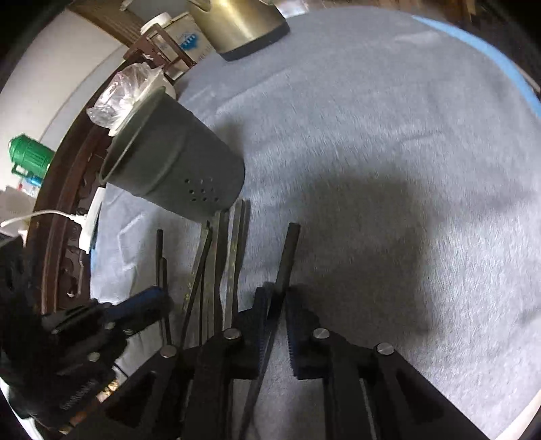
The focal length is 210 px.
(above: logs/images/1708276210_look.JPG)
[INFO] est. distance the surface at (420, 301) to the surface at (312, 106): 181mm
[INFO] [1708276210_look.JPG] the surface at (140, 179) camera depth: 110mm
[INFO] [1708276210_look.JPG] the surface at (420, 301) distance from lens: 94mm
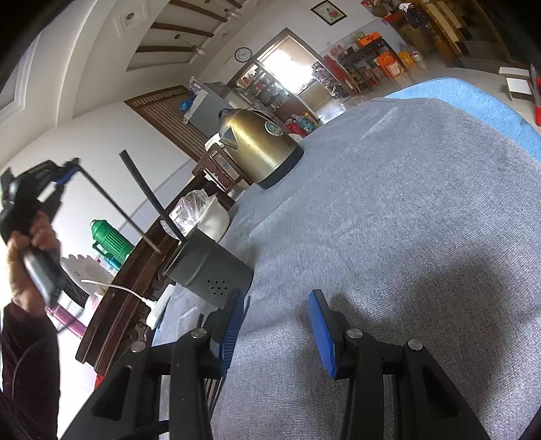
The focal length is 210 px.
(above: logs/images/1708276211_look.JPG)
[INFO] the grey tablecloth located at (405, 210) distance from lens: 144mm
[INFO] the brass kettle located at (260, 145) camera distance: 449mm
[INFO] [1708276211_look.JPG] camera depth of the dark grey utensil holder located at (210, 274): 240mm
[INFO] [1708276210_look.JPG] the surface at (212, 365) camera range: 61mm
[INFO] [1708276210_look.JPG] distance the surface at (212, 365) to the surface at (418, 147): 173mm
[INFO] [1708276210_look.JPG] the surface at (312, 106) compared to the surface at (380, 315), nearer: the surface at (380, 315)
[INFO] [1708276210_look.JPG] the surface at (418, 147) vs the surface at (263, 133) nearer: the surface at (418, 147)
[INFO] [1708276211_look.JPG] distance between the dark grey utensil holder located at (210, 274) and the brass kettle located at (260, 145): 337mm
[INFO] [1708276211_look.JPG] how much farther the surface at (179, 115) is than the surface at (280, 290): 2319mm
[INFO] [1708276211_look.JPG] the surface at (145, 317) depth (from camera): 553mm
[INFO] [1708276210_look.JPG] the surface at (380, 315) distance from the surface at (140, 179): 168mm
